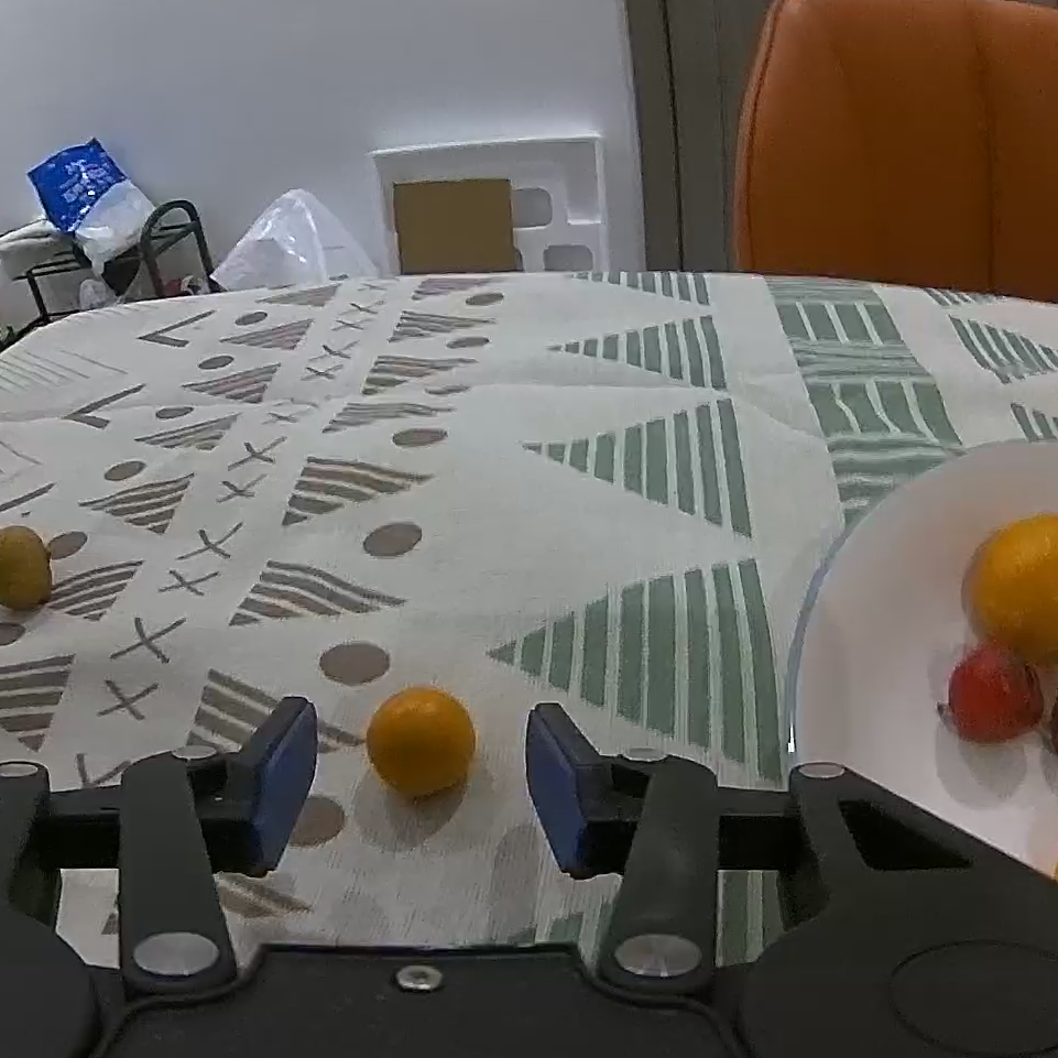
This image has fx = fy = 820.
### Give your best guess for how wide the small orange is. [inches]
1.0 inches

### What is the Euclidean distance between the small orange at (421, 741) and the white bowl at (890, 566) (inches)?
4.6 inches

